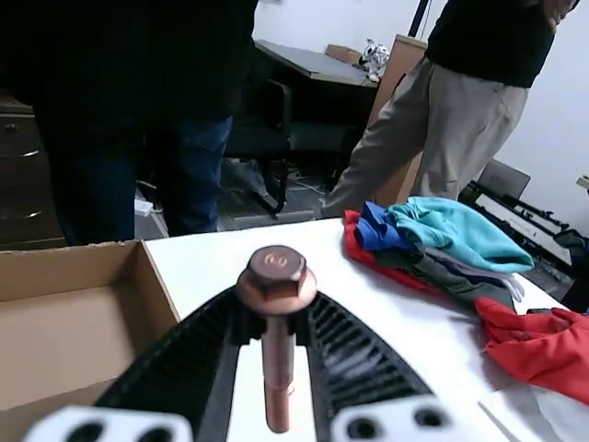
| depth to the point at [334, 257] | 56.9 centimetres |
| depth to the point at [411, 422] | 7.4 centimetres |
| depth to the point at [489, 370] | 43.9 centimetres |
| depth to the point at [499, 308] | 45.0 centimetres |
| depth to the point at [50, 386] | 31.6 centimetres |
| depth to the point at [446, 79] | 109.0 centimetres |
